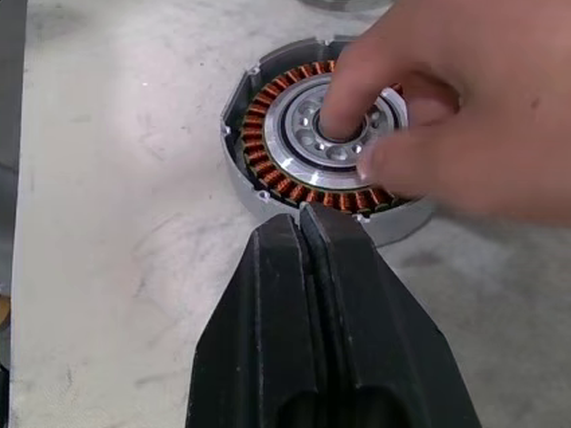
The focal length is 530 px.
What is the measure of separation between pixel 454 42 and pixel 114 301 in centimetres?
15.2

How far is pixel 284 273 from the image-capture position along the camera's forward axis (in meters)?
0.073

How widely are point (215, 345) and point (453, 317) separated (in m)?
0.147

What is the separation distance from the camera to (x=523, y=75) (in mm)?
112

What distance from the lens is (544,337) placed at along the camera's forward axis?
191 mm

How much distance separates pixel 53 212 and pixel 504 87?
18.6 centimetres

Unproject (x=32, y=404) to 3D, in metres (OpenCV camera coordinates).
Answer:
(-0.090, 0.068, 0.185)

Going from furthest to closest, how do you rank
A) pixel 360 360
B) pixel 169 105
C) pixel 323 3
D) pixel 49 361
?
pixel 323 3, pixel 169 105, pixel 49 361, pixel 360 360

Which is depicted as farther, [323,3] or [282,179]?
[323,3]

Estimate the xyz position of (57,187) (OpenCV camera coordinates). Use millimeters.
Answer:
(-102, -12, 231)

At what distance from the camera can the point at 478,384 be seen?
0.604 ft

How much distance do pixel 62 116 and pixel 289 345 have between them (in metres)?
0.228

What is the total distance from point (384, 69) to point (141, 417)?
0.472ft

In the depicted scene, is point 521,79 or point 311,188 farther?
point 311,188

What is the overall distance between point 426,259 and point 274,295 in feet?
0.489

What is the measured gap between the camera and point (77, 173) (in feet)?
0.769

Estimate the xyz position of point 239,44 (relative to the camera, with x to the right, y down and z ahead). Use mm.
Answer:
(-24, -89, 273)

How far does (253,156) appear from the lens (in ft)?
0.679

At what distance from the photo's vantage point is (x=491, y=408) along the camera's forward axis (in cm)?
18.0

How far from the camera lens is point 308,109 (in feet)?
0.719

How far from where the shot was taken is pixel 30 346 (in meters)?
0.195

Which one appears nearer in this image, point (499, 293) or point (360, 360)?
point (360, 360)

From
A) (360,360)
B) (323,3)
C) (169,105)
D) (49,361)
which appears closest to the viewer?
(360,360)
